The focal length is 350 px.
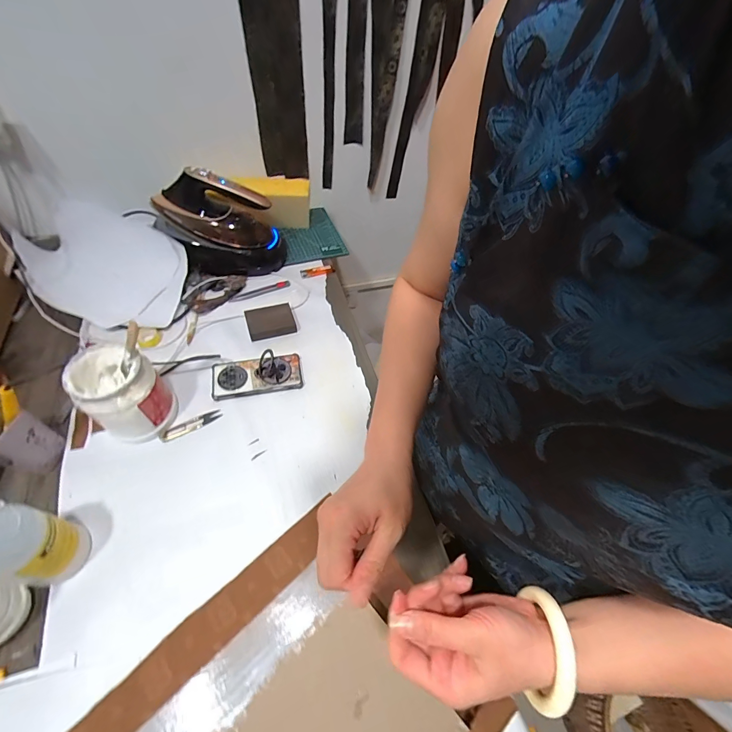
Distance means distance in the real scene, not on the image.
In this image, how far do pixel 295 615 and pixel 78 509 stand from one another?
1.260 ft

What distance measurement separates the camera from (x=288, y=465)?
24.65 inches

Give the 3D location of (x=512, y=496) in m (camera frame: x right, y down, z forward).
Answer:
(0.122, 0.108, 0.294)

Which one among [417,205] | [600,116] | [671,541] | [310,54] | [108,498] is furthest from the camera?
[417,205]

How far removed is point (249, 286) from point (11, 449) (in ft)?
1.805

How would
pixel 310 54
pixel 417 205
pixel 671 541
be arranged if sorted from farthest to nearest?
pixel 417 205 → pixel 310 54 → pixel 671 541

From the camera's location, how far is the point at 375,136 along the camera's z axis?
974mm

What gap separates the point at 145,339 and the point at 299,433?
1.361 ft

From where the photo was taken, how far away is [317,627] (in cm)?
45.8

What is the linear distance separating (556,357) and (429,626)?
0.736 feet

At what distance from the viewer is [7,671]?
0.441m

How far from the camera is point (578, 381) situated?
18.7cm

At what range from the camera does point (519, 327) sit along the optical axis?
0.695 ft

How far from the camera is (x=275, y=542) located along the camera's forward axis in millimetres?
550

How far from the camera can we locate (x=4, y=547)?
1.344 ft

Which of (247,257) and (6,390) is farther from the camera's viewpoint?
(247,257)

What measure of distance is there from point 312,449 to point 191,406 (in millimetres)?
247

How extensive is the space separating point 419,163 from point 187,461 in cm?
108.0

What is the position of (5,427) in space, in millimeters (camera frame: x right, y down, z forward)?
(-527, 89, 517)

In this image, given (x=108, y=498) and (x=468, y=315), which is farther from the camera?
(x=108, y=498)

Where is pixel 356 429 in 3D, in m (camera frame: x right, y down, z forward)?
(-0.018, 0.119, 0.669)

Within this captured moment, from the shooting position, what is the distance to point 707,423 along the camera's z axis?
154mm

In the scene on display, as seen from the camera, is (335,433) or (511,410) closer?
(511,410)
